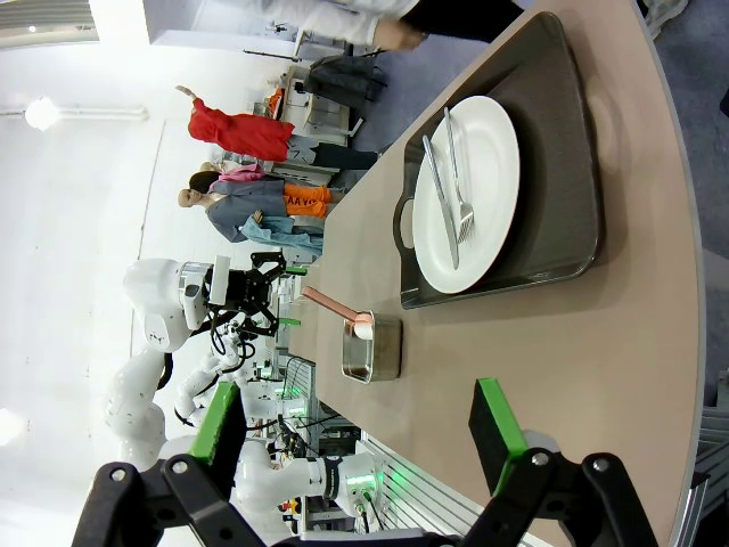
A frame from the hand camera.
### I'd like the distance from the camera to pixel (613, 305). Report lengths in feet.
That's 1.0 ft.

### I need to know: is pixel (51, 157) over 7 ft from the camera? Answer yes or no.
yes

### For this photo, is pixel (564, 187) or pixel (44, 455) closer to the camera?
pixel (564, 187)

### What's the z-distance of pixel (138, 241) from the camera, in feet?
Around 14.0 ft.

